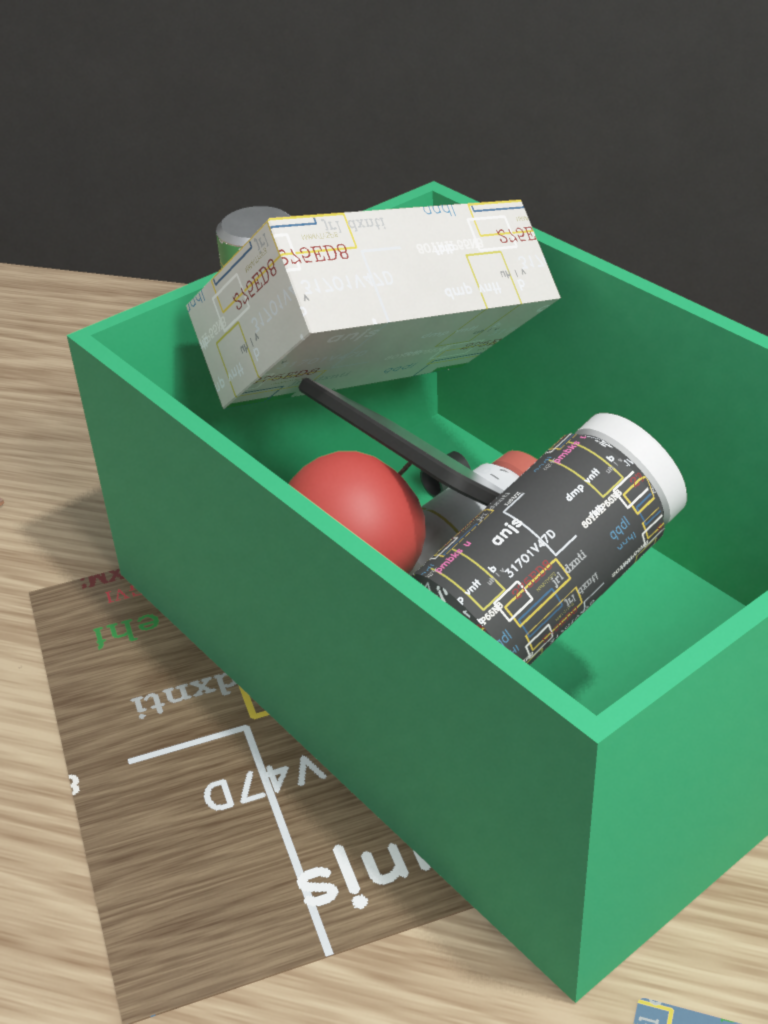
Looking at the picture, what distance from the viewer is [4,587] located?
0.807 m

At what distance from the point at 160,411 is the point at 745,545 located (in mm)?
330

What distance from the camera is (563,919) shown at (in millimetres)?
551

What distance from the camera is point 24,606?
793 mm

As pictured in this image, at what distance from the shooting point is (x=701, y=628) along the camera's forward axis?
0.747 m

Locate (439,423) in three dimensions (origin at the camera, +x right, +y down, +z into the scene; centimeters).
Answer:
(3.8, -6.1, 91.2)

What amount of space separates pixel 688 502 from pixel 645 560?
5.2cm

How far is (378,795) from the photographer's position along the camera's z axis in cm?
64.7

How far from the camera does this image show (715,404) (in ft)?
2.322

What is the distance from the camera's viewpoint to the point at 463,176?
1176 millimetres

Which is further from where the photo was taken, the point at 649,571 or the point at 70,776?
the point at 649,571

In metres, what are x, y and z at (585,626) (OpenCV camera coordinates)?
(0.114, 0.065, 0.753)

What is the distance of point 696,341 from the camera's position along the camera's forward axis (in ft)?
2.290

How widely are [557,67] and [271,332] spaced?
21.72 inches

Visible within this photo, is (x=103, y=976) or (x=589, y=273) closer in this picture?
(x=103, y=976)

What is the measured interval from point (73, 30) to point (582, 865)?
0.956 metres
